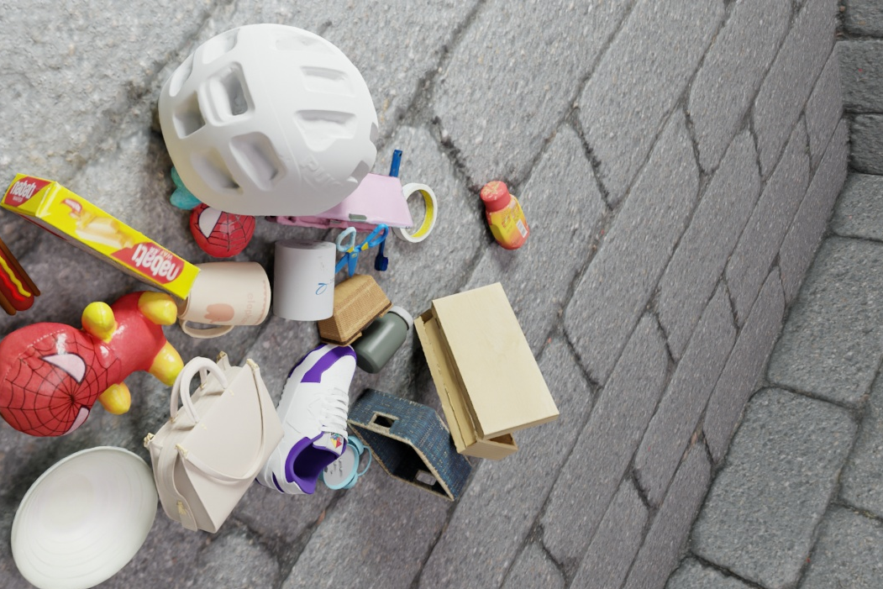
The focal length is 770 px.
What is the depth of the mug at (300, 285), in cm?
107.4
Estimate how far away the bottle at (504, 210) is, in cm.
138.8
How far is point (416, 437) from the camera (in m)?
1.221
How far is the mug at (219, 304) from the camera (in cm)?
97.0
